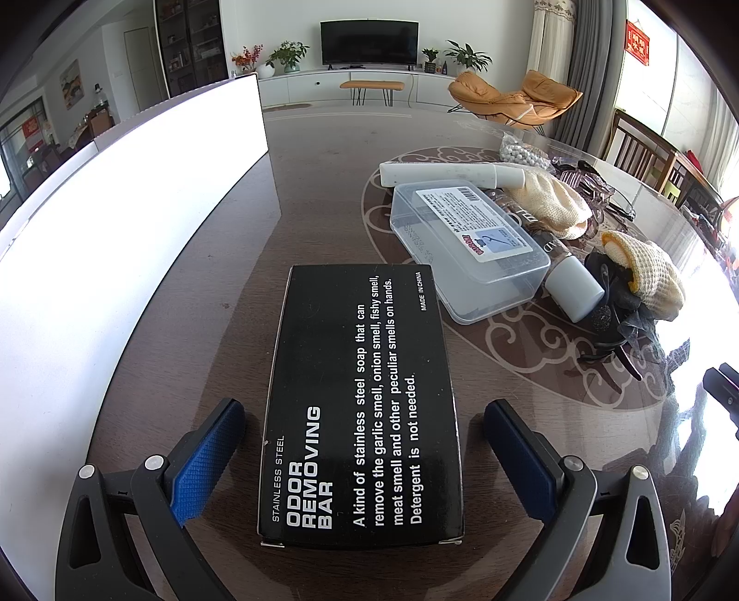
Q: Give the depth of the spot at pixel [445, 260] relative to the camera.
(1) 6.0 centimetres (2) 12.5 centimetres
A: (2)
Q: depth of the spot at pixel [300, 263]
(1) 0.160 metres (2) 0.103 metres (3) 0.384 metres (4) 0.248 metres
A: (1)
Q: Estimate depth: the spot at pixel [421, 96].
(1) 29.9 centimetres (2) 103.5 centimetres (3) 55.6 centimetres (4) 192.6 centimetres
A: (4)
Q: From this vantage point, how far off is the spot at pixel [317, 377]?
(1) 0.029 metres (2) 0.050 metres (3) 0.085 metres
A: (3)
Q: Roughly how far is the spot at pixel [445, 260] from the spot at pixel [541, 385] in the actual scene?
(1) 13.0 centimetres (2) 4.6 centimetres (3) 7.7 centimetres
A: (3)
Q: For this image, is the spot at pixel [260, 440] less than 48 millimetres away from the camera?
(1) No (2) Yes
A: (1)
